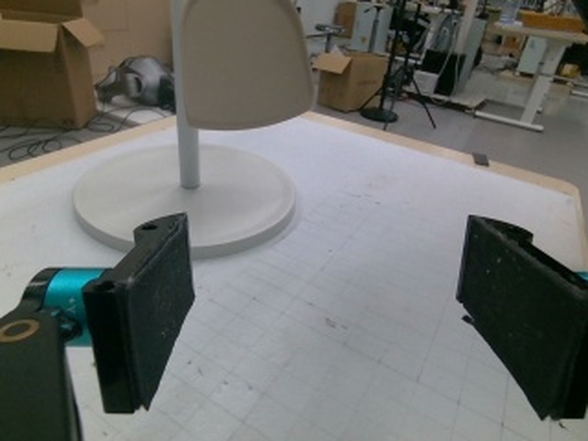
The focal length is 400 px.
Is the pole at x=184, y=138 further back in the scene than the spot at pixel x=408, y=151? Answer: No
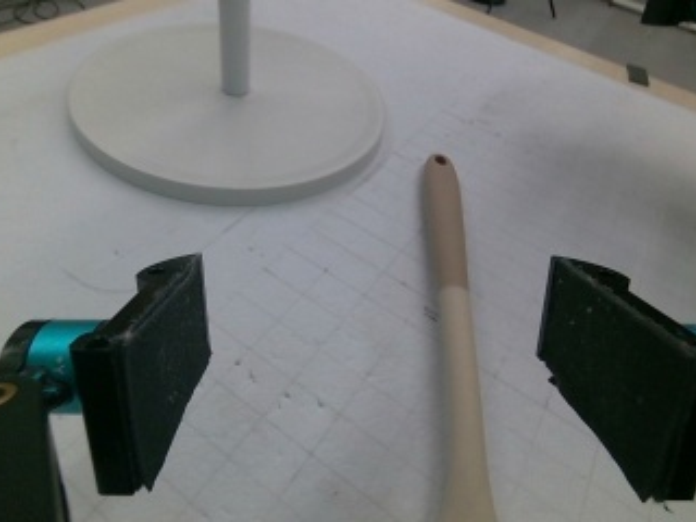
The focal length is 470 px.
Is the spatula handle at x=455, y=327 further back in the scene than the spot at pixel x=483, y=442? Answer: Yes
